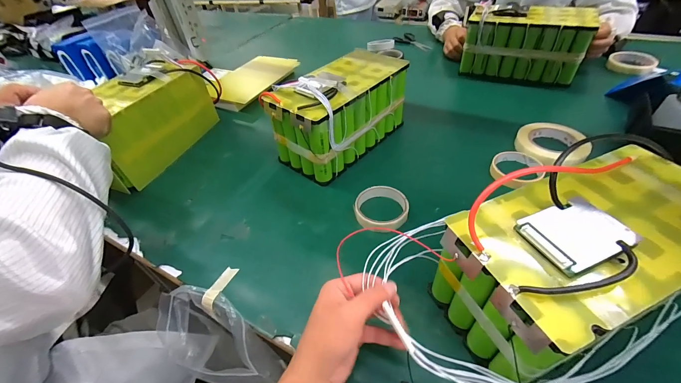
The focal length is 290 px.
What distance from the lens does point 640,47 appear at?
76.2 cm

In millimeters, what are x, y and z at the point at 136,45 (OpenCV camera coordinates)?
(-558, -400, 802)

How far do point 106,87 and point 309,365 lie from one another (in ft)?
2.185

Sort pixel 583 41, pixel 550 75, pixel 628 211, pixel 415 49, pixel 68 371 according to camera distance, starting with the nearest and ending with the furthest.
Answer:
1. pixel 628 211
2. pixel 68 371
3. pixel 583 41
4. pixel 550 75
5. pixel 415 49

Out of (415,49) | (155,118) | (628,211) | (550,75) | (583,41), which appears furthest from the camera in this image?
(415,49)

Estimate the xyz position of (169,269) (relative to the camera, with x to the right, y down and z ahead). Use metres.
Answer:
(-0.259, 0.118, 0.444)

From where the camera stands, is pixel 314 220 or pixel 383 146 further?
pixel 383 146

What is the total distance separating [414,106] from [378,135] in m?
0.235

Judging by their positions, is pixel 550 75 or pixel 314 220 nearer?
pixel 314 220

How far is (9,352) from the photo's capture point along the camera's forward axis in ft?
1.119

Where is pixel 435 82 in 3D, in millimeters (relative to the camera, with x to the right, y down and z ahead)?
(327, -377, 1011)

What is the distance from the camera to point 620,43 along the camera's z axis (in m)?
0.786

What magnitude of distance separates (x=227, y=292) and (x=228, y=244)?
0.295 ft

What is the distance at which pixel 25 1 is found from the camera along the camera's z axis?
5.050ft

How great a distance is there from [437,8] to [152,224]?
106.8 centimetres

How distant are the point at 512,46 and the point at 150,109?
0.825 metres

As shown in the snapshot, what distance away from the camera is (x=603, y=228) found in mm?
262

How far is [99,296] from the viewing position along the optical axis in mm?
678

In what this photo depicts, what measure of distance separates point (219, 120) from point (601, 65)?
1.000 m

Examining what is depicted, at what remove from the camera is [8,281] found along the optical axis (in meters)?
0.251

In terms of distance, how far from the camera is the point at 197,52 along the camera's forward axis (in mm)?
942

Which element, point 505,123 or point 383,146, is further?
point 505,123

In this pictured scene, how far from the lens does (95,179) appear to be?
0.356 m
